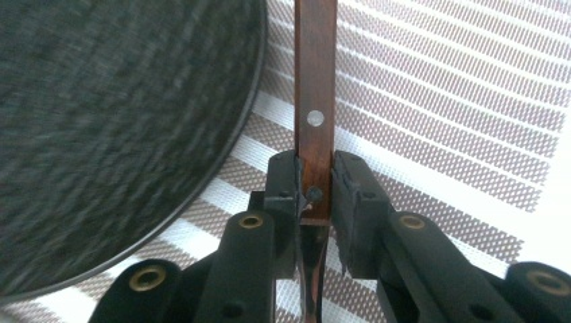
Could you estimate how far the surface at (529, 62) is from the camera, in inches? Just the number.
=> 5.3
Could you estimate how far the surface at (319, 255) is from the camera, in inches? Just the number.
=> 3.7
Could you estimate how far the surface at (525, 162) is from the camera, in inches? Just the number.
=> 4.9
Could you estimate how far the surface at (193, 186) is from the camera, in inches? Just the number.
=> 4.1
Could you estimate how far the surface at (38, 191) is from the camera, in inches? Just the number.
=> 4.6
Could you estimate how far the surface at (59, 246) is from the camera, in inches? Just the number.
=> 4.1
